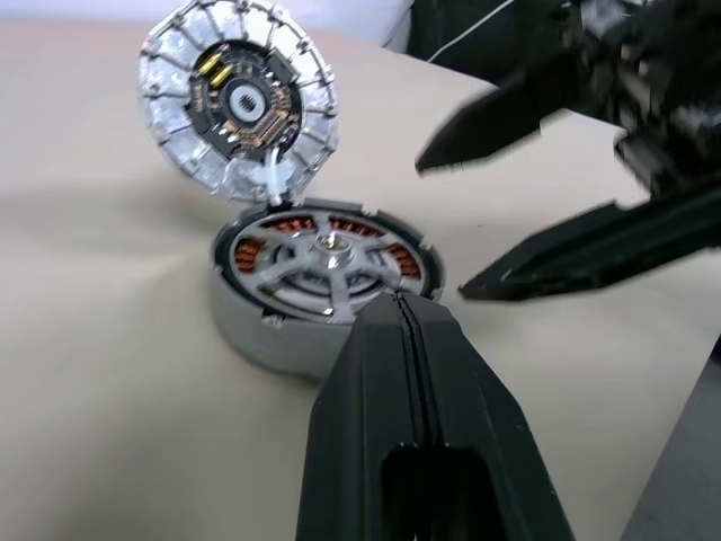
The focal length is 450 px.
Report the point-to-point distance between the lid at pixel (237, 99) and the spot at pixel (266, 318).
Approximately 10.8 cm
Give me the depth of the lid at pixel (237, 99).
Approximately 19.6 cm
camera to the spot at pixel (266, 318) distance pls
Approximately 14.5 cm
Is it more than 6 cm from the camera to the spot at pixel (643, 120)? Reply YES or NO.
YES
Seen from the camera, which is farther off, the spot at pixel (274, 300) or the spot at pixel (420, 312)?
The spot at pixel (274, 300)
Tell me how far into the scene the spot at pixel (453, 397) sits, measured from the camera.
Approximately 6.3 cm
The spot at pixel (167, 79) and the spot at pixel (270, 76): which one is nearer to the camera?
The spot at pixel (167, 79)
